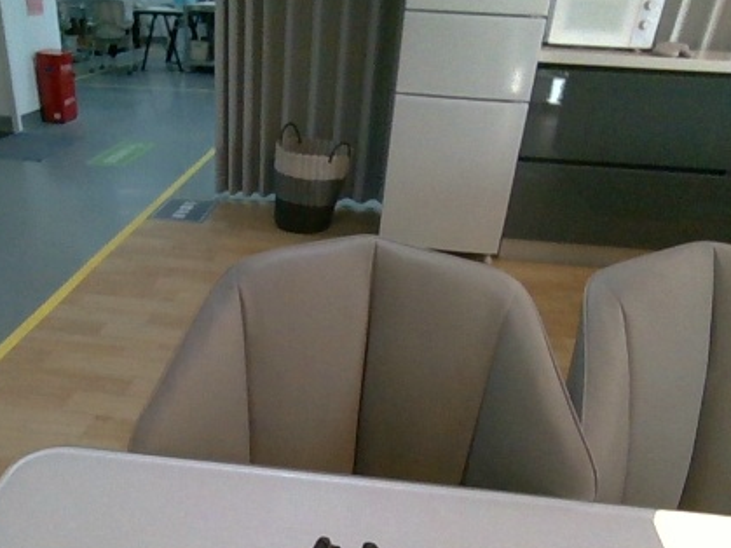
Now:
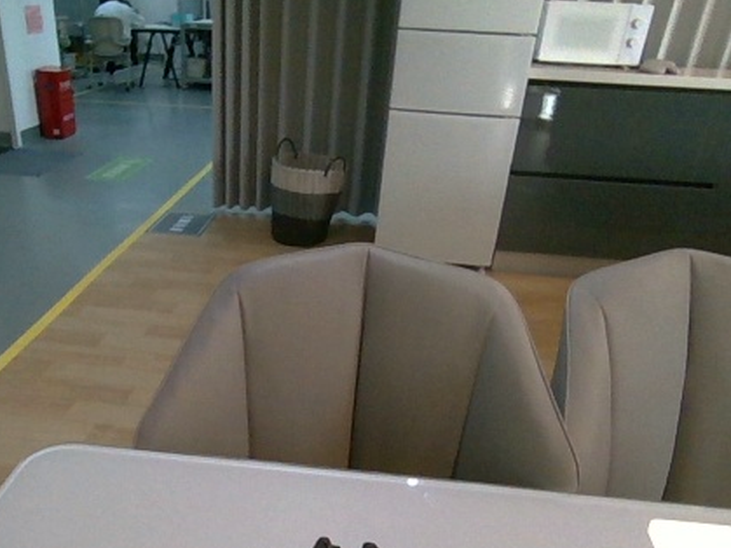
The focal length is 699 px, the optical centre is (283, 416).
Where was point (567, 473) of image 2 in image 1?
[584, 478]
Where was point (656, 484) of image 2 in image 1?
[674, 489]
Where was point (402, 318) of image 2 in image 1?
[410, 314]
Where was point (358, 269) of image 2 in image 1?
[365, 263]
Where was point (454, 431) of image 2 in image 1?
[464, 433]
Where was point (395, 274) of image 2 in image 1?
[403, 269]
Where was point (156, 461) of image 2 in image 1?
[152, 463]
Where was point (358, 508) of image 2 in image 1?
[362, 515]
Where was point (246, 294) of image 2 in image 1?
[247, 288]
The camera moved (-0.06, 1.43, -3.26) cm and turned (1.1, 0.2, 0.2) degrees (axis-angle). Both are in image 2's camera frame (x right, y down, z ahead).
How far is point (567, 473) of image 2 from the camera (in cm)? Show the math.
Match in image 1: (584, 478)
Lens distortion: small
Without the rotation = (584, 478) rotated by (-1.1, -0.2, -0.2) degrees = (582, 490)
Disparity in y = 490 - 473 = 17 px
Pixels from centre = 490 - 416 = 74 px
Depth = (focal length * move down - pixels from centre * move ahead) / disparity = (699 * 1.43 - 74 * (-3.26)) / 17 = (999.57 - (-241.24)) / 17 = 1240.81 / 17 = 73.0 cm
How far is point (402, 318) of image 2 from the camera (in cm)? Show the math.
Match in image 1: (410, 314)
Lens distortion: small
Without the rotation = (410, 314) rotated by (-1.1, -0.2, -0.2) degrees = (407, 327)
Disparity in y = 327 - 318 = 9 px, too small to triangulate
Depth by eye ≈ 75.7 cm
